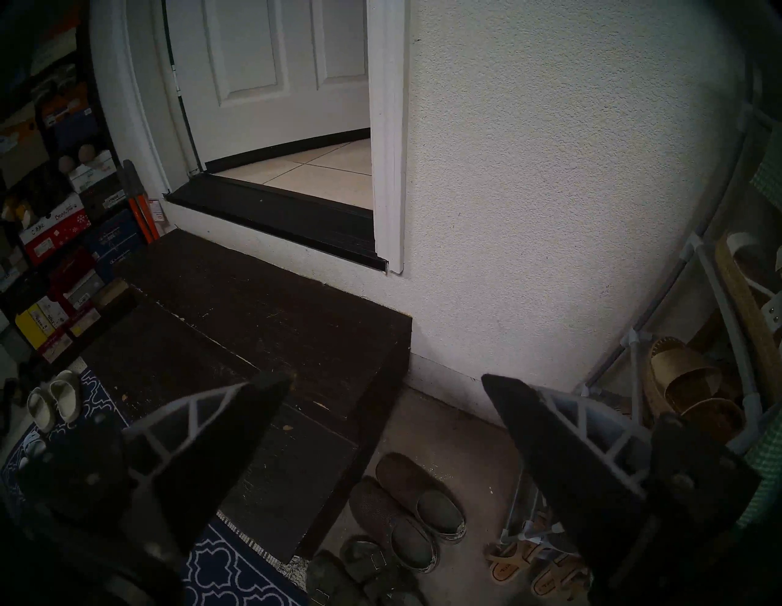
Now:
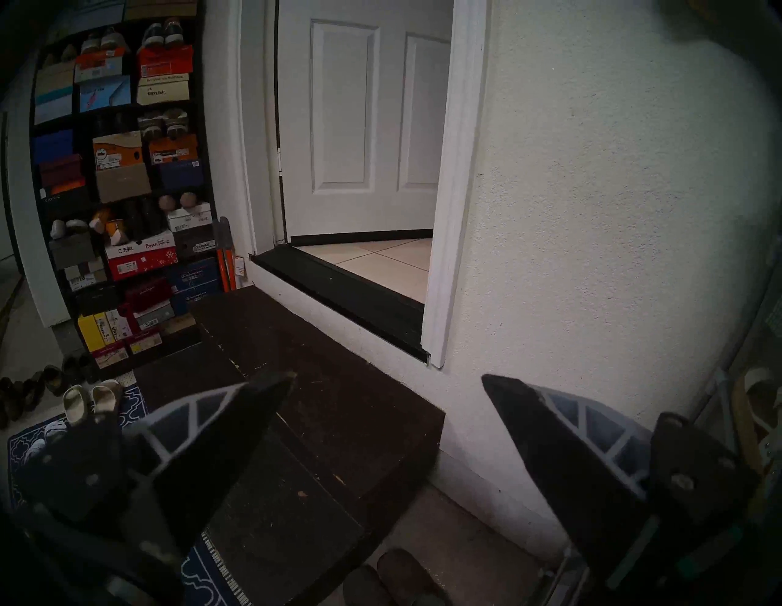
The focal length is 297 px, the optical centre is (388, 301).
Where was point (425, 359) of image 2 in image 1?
[384, 268]
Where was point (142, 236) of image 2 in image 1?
[49, 208]
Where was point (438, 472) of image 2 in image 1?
[412, 374]
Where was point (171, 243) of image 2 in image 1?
[80, 206]
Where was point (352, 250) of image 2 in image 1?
[278, 166]
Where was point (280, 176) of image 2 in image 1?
[179, 96]
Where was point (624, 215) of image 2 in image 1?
[584, 75]
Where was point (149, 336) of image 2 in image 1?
[85, 313]
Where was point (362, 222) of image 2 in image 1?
[284, 131]
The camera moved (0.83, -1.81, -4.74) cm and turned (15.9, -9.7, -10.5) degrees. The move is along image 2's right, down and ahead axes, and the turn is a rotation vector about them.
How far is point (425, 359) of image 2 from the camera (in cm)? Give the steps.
In image 1: (384, 268)
Lens distortion: small
Without the rotation = (384, 268) rotated by (-15.9, 9.7, 10.5) degrees = (433, 355)
Shift in x = 433 - 425 = 8 px, too small to triangulate
Estimated depth ~ 65.4 cm
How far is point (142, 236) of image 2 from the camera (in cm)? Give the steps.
In image 1: (49, 208)
Lens distortion: too large to triangulate
Estimated depth ~ 104.4 cm
